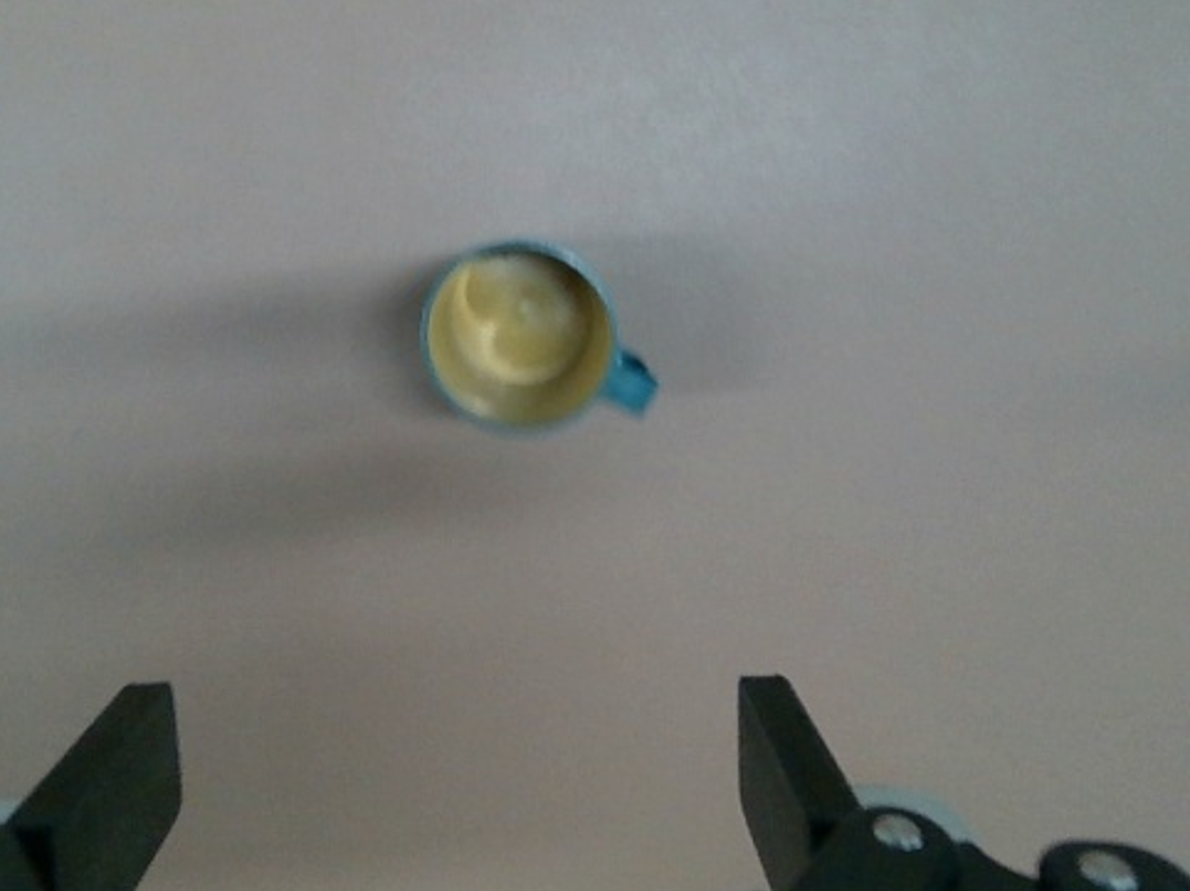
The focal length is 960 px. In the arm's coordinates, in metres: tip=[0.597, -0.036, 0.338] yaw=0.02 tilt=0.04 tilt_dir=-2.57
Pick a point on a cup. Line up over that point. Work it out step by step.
Cup: at (522, 351)
Going straight down, the gripper lands at: (520, 371)
Gap right in the picture ≈ 0.001 m
Gap up in the picture ≈ 0.010 m
Picture right, in the arm's axes = (cos(yaw), sin(yaw)) = (cos(0.02), sin(0.02)) = (1.000, 0.020)
Picture up, in the arm's axes = (-sin(yaw), cos(yaw)) = (-0.020, 1.000)
Move = gap right · picture right + gap up · picture up = 0.001 · (1.000, 0.020) + 0.010 · (-0.020, 1.000) = (0.001, 0.010) m
New position = tip + move = (0.597, -0.036) + (0.001, 0.010) = (0.598, -0.026) m
Distance to move = √(0.001² + 0.010²) = 0.010 m
Lined up before moving (within 0.02 m)? 0.010 < 0.02, so yes
